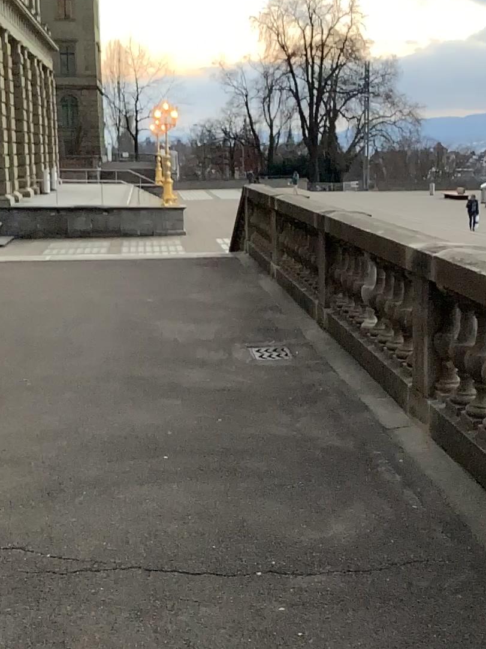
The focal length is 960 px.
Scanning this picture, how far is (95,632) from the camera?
3.22 meters

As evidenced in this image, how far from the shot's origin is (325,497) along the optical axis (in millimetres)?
4484

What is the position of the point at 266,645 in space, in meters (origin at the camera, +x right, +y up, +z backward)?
(0.08, -1.05, -3.15)

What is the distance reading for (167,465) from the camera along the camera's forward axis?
4852mm

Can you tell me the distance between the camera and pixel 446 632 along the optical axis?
10.7 ft

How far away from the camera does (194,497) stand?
444 cm

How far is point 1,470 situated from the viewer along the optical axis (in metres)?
4.75

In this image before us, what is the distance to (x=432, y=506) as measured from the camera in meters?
4.41

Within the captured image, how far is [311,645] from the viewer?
3160 millimetres

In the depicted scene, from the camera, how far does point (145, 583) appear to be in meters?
3.58
